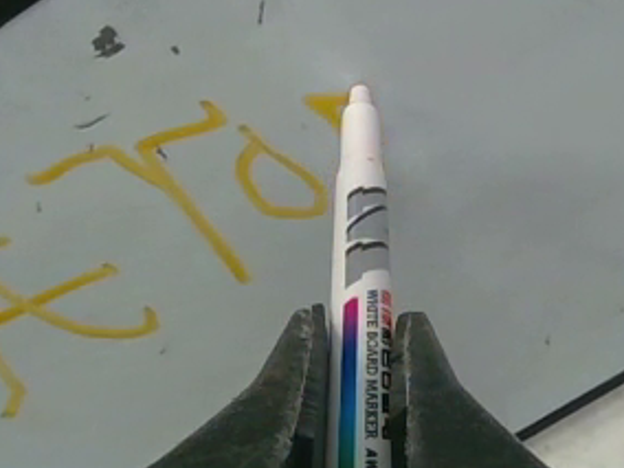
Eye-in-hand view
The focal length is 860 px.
Give the depth of the spot at 348,104 relative to the camera. Reply in plain English. -> 18.6 cm.
the depth at the spot at 45,1? Reply in plain English. -> Maybe 16.5 cm.
How far is the spot at 179,62 from the spot at 348,104? Reply in plain English. -> Approximately 3.6 cm.
Which of the spot at 306,379 and the spot at 583,212 is the camera farther from? Reply in plain English. -> The spot at 583,212 is further away.
What's the distance from my viewpoint to the spot at 110,284? Reply in plain English. -> Roughly 20.7 cm.
Give me the range from the camera to the spot at 398,150. Reply in plain English. -> It's about 20.0 cm away.
